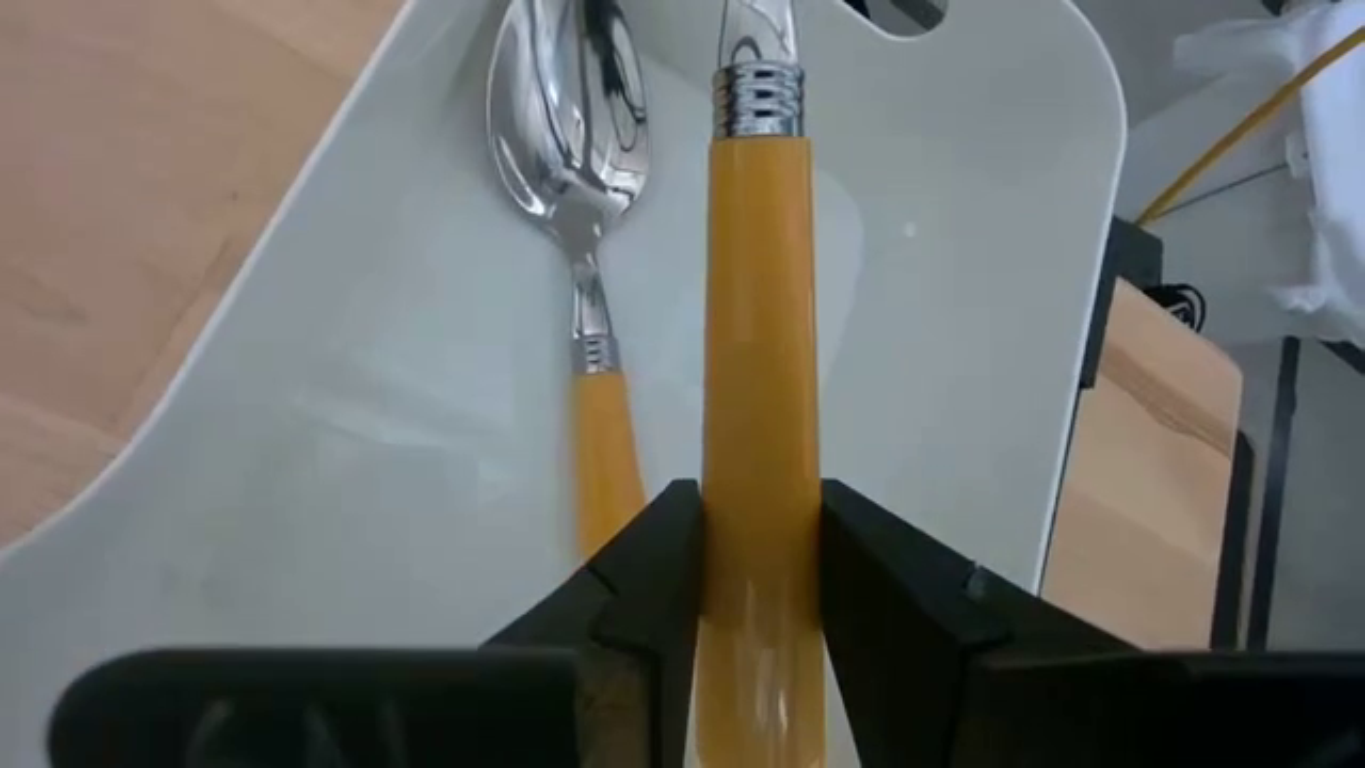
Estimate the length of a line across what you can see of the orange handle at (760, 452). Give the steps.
Real span ≈ 1.5 cm
Edge pixels: (704, 452), (817, 452)
Apparent span = 817 − 704 = 113 px
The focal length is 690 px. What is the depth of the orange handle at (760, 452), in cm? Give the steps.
Depth = focal length × real span ÷ apparent span = 690 × 1.5 ÷ 113 = 9.2 cm
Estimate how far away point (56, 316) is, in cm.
13.7
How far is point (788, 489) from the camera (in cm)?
9.1
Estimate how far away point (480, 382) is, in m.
0.165
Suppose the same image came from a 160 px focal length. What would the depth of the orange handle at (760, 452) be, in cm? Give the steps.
Depth = focal length × real span ÷ apparent span = 160 × 1.5 ÷ 113 = 2.1 cm
